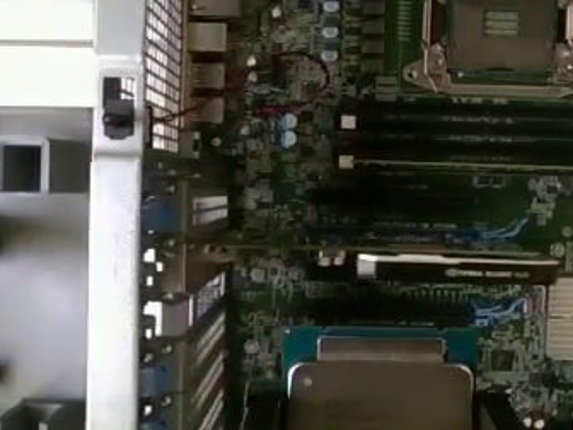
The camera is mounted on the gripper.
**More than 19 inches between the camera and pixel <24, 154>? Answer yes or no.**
No

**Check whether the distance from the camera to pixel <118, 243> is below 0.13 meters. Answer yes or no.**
No

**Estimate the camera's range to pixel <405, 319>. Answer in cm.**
37 centimeters

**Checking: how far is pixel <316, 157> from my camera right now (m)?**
0.37 meters

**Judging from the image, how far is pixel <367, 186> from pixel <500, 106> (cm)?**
8 centimeters

